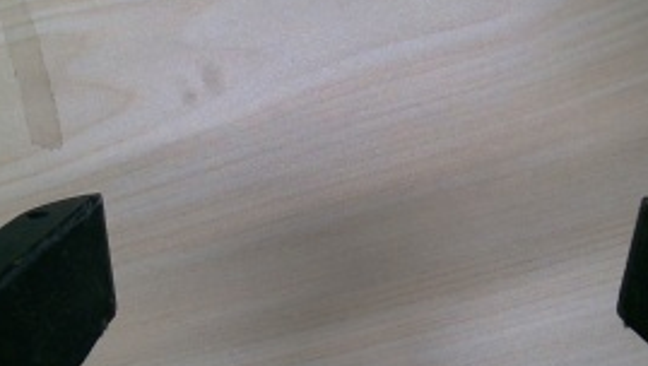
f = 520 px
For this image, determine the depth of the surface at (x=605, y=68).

155 millimetres.

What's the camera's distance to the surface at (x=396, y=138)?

154 millimetres.

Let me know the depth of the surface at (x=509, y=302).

146 millimetres.

